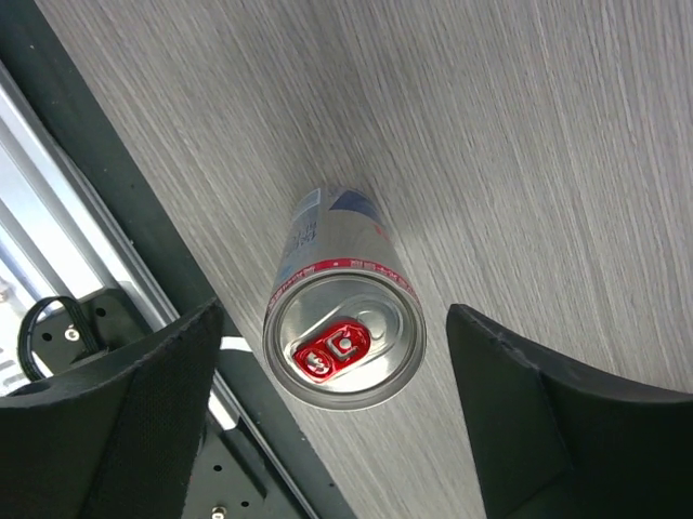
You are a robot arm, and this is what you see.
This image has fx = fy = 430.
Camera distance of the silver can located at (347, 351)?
13.2 cm

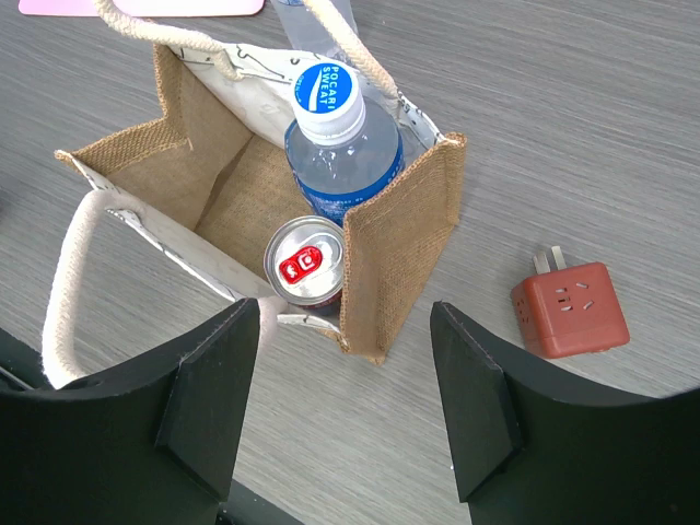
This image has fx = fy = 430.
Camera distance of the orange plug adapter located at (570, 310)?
28.1 cm

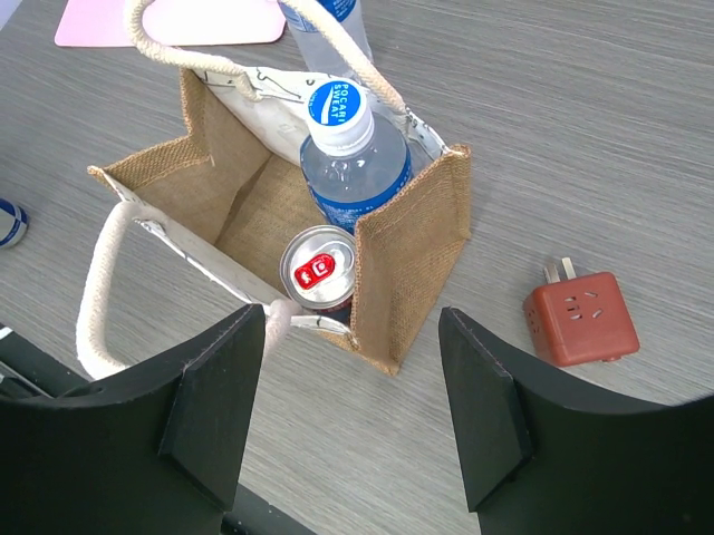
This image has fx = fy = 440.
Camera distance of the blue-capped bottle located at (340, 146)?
20.3 cm

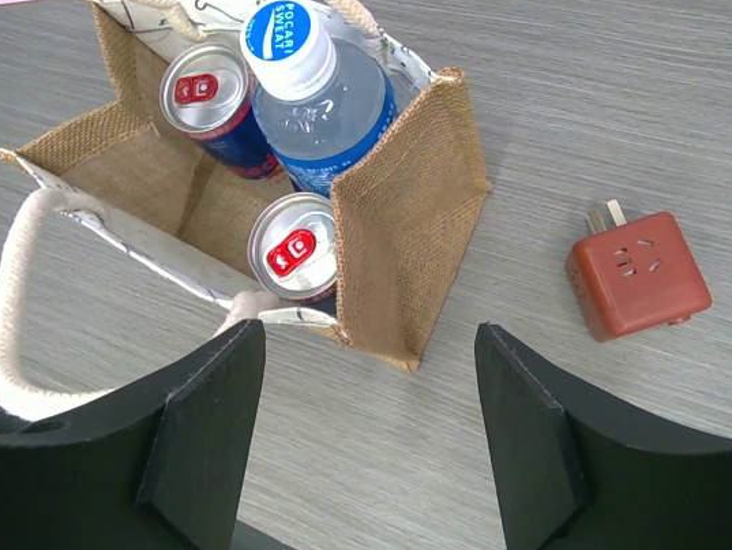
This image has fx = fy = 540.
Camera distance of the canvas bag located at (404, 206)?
28.5 cm

